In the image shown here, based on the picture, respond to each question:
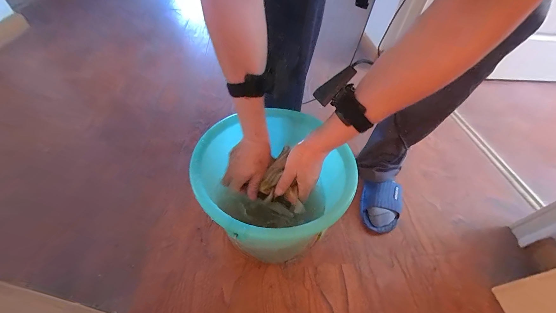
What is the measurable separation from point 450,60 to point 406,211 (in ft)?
1.676

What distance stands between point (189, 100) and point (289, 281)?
2.605 ft

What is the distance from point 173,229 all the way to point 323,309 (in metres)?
0.385

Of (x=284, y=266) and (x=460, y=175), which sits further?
(x=460, y=175)

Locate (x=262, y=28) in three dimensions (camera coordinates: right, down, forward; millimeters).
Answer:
(-23, -194, 355)

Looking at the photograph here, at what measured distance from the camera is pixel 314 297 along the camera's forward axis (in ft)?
1.624

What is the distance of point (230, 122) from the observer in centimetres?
48.5

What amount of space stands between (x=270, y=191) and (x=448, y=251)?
1.616ft

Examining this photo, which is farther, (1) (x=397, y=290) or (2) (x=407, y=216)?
(2) (x=407, y=216)

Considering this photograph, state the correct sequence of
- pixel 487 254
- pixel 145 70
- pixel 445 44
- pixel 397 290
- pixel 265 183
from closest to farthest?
pixel 445 44 < pixel 265 183 < pixel 397 290 < pixel 487 254 < pixel 145 70

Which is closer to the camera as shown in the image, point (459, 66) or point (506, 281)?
point (459, 66)

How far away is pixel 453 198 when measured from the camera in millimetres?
696

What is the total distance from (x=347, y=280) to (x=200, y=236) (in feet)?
1.175

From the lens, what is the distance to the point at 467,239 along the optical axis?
608mm

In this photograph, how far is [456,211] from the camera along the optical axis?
66.3 cm

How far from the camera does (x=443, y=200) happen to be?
69.5 centimetres

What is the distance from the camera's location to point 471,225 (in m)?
0.631

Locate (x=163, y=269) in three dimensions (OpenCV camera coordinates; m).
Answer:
(-0.252, 0.250, 0.518)

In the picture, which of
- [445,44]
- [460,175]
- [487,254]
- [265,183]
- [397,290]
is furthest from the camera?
[460,175]

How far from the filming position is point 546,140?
1.102 metres

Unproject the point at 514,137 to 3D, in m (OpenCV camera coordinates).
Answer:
(1.160, -0.094, 1.146)

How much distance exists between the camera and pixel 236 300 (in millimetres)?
490

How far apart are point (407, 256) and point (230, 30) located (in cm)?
62.1
